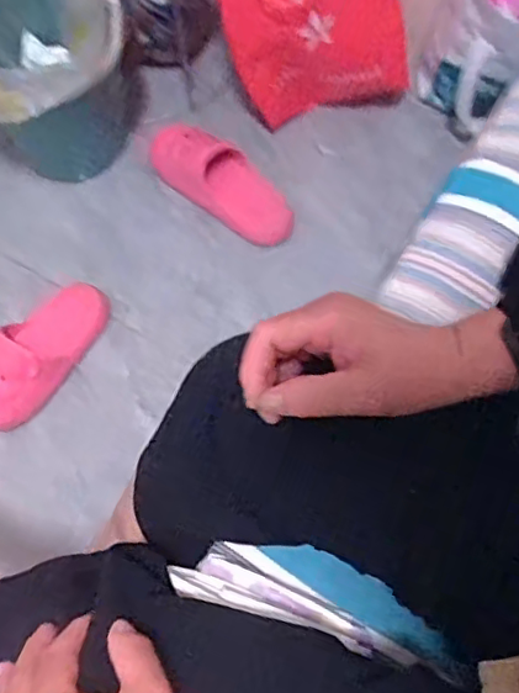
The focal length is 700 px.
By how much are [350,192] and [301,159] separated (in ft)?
0.335

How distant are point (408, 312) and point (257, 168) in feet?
2.151

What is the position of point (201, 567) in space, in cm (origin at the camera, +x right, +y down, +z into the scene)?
(-4.0, 15.3, 47.3)

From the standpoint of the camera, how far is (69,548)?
3.168 feet

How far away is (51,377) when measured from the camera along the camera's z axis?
1.033m

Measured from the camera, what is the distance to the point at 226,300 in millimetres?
1097

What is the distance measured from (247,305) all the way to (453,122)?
1.603ft

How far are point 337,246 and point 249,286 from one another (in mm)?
160

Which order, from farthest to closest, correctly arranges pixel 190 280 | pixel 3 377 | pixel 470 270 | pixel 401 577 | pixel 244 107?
pixel 244 107 > pixel 190 280 > pixel 3 377 > pixel 470 270 > pixel 401 577

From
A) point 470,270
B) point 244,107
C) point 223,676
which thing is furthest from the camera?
point 244,107

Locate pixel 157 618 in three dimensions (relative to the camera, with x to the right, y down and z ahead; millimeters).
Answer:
(-59, 156, 388)

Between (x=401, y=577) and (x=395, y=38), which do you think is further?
(x=395, y=38)

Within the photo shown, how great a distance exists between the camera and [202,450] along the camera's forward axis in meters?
0.493

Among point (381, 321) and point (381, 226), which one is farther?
point (381, 226)

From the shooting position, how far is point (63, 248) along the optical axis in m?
1.158

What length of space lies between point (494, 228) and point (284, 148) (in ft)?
2.297

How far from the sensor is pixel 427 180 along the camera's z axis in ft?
3.887

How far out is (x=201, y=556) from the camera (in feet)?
1.584

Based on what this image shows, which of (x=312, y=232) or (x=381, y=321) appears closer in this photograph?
(x=381, y=321)

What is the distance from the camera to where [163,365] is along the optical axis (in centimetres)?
106.4

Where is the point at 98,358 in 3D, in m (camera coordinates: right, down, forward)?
(-0.247, 0.019, 1.064)

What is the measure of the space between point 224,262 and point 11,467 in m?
0.452

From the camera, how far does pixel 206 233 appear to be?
1154mm
